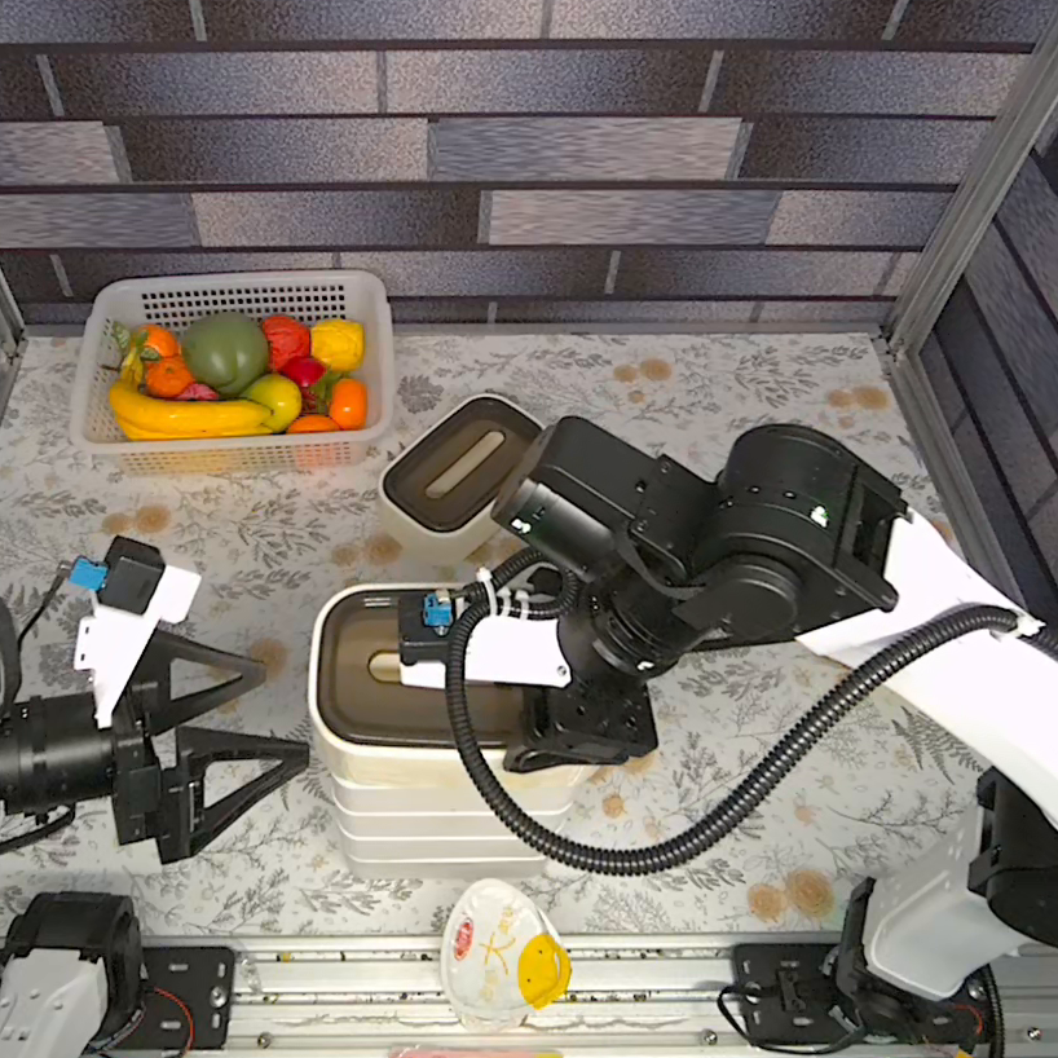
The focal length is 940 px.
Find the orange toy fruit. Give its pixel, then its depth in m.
(349, 401), 1.089 m
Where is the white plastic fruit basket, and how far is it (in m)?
(360, 295), 1.154 m
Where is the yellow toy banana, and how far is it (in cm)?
(141, 415), 101.4 cm
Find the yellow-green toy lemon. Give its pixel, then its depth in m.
(280, 395), 1.044 m
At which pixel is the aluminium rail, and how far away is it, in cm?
(333, 1017), 75.2 cm
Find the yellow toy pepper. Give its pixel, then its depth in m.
(336, 343), 1.137 m
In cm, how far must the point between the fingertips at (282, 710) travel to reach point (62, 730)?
12.6
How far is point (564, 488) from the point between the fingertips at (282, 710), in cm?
24.0
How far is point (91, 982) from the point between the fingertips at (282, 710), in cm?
25.7
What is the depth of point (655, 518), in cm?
43.0
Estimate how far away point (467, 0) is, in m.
0.944
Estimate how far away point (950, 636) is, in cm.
37.9
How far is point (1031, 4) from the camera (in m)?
0.942
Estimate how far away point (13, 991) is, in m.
0.613
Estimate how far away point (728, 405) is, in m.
1.161
